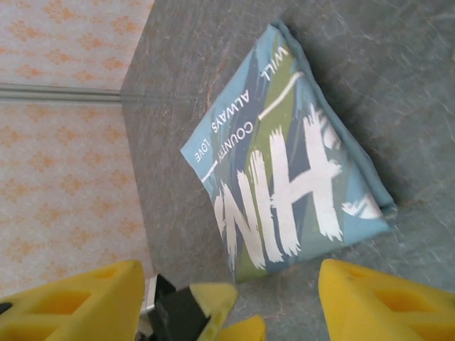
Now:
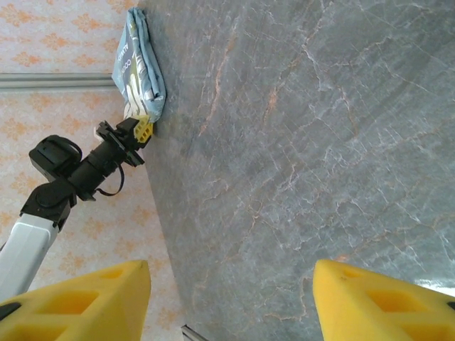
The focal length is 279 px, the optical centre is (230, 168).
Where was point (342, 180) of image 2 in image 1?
hidden
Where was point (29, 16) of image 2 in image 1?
[37, 33]
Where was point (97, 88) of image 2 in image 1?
[93, 103]
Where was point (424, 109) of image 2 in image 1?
[376, 118]
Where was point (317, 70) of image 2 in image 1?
hidden
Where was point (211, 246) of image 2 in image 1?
[196, 253]
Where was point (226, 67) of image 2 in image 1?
[217, 84]
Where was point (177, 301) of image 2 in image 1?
hidden
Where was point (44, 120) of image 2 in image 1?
[39, 130]
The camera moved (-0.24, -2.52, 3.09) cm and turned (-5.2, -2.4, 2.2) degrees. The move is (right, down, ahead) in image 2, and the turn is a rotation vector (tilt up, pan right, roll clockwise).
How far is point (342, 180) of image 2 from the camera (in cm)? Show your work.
Match in image 1: hidden, so can't triangulate
Depth by eye ≈ 23.5 cm
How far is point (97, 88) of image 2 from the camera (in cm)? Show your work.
Match in image 1: (93, 103)
Lens distortion: small
Without the rotation = (93, 103) rotated by (5.2, 2.4, -2.2) degrees = (101, 82)
Shift in y = 82 − 88 = -6 px, too small to triangulate
Depth by eye ≈ 78.8 cm
